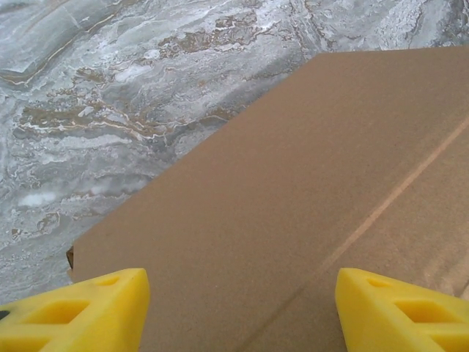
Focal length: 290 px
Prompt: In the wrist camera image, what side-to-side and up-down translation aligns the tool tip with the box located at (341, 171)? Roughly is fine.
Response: right 2 inches, then up 1 inch

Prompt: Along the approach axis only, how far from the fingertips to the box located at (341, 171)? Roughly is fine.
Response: 2 inches

